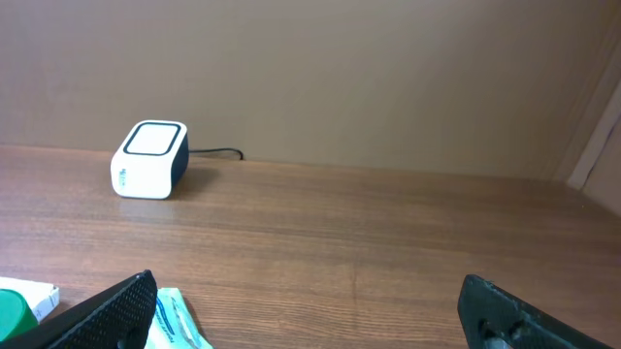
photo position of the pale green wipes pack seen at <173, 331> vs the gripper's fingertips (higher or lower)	Lower
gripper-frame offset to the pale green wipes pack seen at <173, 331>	Left: 4.2 in, down: 5.8 in and forward: 4.0 in
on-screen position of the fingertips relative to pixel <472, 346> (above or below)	Above
